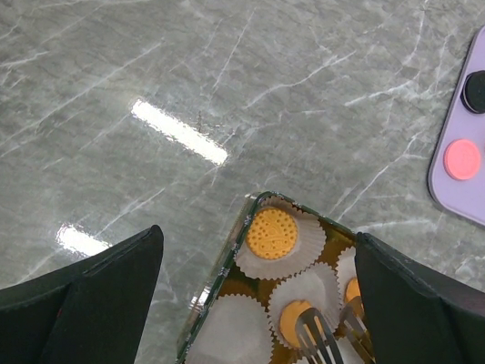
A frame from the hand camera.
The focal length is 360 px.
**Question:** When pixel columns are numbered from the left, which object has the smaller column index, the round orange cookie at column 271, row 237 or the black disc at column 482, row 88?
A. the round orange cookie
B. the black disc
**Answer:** A. the round orange cookie

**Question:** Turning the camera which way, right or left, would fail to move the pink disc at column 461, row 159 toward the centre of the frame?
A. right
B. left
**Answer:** B. left

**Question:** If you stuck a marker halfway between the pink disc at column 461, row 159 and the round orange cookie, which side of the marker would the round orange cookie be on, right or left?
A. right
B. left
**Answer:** B. left

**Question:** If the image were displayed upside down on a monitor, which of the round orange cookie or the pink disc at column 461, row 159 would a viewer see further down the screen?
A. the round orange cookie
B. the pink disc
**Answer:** B. the pink disc

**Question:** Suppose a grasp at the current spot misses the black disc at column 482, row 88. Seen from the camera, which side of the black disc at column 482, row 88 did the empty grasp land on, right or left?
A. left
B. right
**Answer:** A. left

